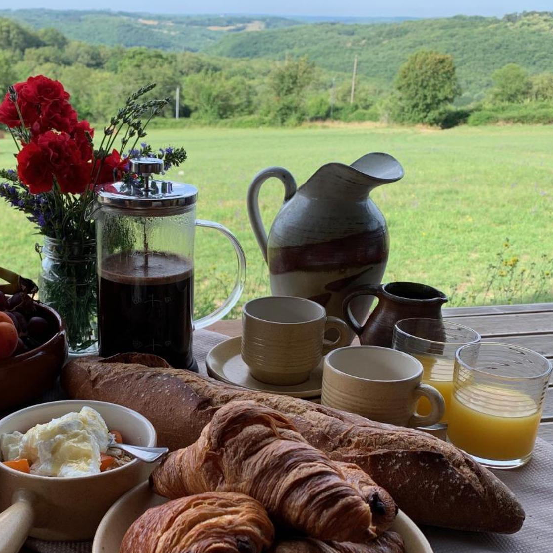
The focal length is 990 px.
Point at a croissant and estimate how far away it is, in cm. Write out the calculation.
Pixel: (276, 474)
Opposite edges: (171, 452), (394, 516)
Size in pixels = √((394 - 171)² + (516 - 452)²) = 232 px
Physical size ≈ 15.3 cm
Depth = focal length × physical size / size in pixels = 990 × 15.3 / 232 = 65.3 cm
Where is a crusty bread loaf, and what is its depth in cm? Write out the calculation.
Pixel: (327, 429)
Opposite edges: (69, 362), (522, 509)
Size in pixels = √((522 - 69)² + (509 - 362)²) = 476 px
Physical size ≈ 37.8 cm
Depth = focal length × physical size / size in pixels = 990 × 37.8 / 476 = 78.6 cm
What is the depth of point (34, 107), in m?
0.995
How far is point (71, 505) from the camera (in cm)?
72.8
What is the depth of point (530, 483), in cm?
84.4
